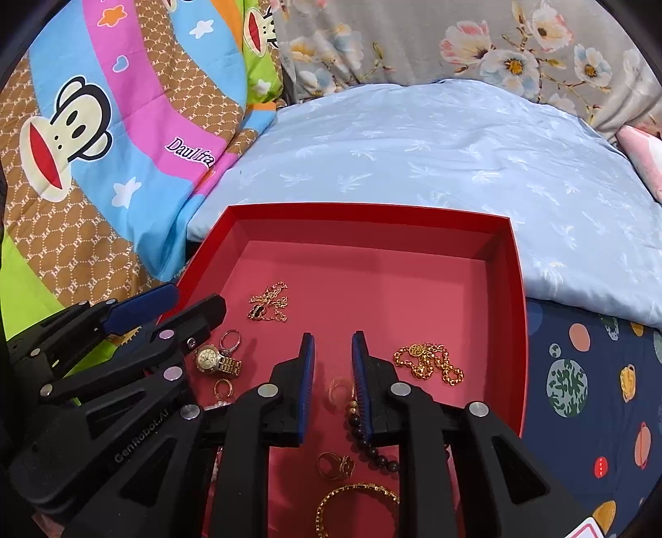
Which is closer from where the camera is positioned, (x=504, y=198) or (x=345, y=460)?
(x=345, y=460)

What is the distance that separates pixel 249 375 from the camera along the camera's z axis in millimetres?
175

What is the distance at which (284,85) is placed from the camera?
0.672 m

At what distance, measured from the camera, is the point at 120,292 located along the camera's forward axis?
247 mm

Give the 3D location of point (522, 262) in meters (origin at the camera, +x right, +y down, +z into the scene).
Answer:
(0.164, -0.014, 0.176)

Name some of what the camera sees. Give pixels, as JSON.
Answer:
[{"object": "thick gold chain", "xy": [430, 362]}, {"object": "dark bead string", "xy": [371, 452]}]

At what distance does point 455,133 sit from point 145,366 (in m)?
0.535

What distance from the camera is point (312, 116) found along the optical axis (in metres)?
0.558

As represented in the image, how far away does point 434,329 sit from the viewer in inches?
6.53

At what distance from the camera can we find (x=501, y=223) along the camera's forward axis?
14.8 centimetres

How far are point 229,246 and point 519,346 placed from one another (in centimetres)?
24.5

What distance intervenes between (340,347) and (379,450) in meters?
0.076

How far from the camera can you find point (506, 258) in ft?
0.469

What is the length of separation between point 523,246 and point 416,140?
0.273m

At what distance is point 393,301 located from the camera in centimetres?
18.5

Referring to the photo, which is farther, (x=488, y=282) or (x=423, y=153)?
(x=423, y=153)

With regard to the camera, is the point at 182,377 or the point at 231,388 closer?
the point at 182,377

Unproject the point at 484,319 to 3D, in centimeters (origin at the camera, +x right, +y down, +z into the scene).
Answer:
(10.9, 2.9, 15.9)
